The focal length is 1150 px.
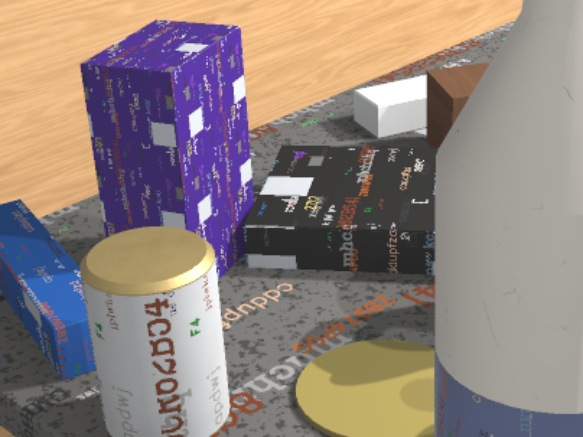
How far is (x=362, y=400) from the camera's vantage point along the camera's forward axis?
26.40 inches

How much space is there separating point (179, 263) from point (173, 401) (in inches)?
3.05

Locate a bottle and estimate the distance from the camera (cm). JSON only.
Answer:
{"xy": [557, 292], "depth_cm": 38.1}

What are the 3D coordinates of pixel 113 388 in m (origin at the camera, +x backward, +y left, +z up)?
(-0.628, 0.098, -0.094)

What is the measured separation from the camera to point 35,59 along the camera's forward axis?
106.6 centimetres

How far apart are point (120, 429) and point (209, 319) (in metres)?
0.084

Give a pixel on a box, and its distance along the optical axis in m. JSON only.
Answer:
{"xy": [36, 283], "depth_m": 0.748}

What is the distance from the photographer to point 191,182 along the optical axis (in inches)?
29.79

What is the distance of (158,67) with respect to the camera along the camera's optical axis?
0.723m

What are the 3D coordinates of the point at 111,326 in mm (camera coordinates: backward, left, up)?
(-606, 95, -57)

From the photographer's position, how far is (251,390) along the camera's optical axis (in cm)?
69.3

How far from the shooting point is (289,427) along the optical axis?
2.156 ft

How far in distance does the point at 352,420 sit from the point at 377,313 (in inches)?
4.88

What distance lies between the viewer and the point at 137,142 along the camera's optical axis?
2.450 ft

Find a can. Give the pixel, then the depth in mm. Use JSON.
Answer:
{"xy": [156, 338], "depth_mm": 604}

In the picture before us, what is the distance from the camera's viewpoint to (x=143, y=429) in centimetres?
63.1
